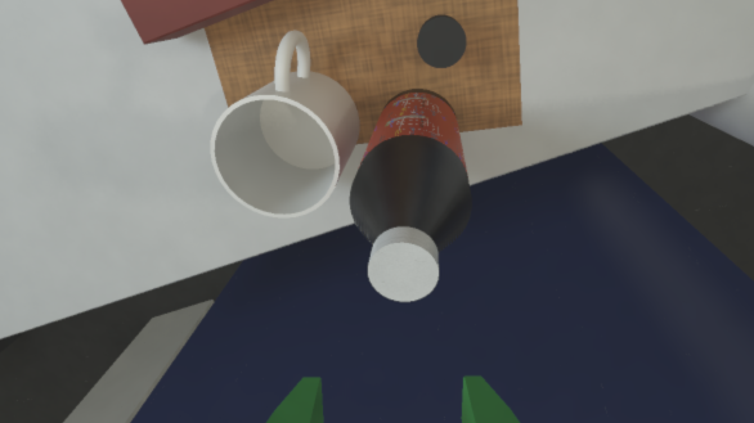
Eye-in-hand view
How much should the hand move in the plane perpendicular to the gripper's axis to point right at the cap near (441,41)? Measure in cm. Answer in JSON. Count right and up as positive.
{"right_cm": 3.7, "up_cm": 9.5}
What's the distance between the gripper's fingertips and the mug near (286,140)? Measure in cm. Answer in JSON.
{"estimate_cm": 30.5}
What does the arm have to do, in the gripper's frame, to bring its fingertips to the bottle near (411,193)? Measure in cm. Answer in JSON. Count right and up and forward as positive.
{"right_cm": 0.9, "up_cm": 2.1, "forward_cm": 10.8}
Give me the depth of the cap near (441,41). Measure in cm. Answer in JSON.
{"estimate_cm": 31.6}
